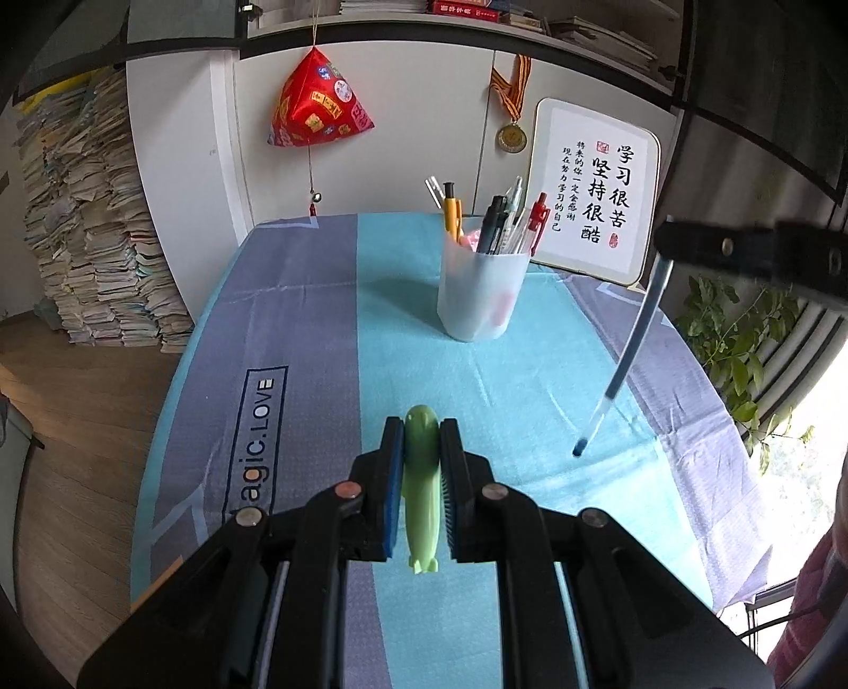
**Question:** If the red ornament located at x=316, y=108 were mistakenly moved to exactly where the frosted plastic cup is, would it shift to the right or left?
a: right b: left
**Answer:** a

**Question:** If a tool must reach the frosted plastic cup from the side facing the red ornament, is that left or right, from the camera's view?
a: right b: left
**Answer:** b

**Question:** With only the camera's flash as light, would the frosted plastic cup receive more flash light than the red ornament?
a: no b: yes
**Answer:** b

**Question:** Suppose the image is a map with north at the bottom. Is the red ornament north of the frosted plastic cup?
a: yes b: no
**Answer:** b

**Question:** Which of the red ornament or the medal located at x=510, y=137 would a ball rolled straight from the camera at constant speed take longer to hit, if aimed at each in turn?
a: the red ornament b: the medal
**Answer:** b

